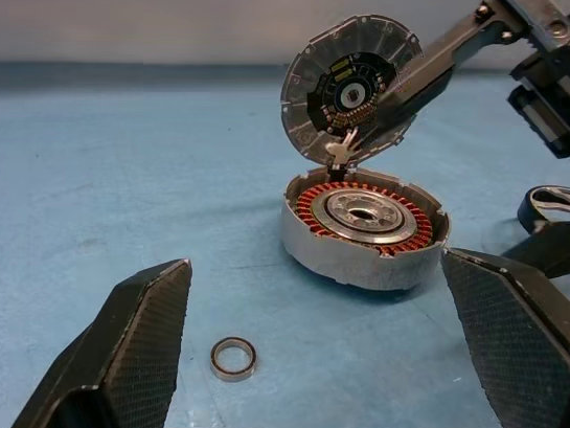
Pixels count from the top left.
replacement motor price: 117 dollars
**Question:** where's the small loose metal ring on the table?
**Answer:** it's lying on the blue surface between the two dark gripper fingers, in front of the open round unit.

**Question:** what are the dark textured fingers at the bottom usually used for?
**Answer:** they're used for gripping and picking things up.

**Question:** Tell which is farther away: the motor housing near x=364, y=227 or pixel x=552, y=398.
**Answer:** The motor housing near x=364, y=227

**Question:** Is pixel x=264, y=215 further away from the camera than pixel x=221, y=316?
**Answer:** Yes

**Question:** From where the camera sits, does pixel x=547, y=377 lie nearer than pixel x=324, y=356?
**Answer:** Yes

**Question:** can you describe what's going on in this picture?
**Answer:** an opened round motor with reddish windings sits on a blue tabletop, and a disc with a circuit board on it is tilted up behind it. a small metal ring lies loose in front, and a dark robot arm or tool reaches in from the upper right. two dark textured gripper fingers frame the bottom of the view.

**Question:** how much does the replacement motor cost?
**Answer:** the replacement motor costs 117 dollars.

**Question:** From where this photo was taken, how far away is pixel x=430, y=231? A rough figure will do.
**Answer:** 23 cm

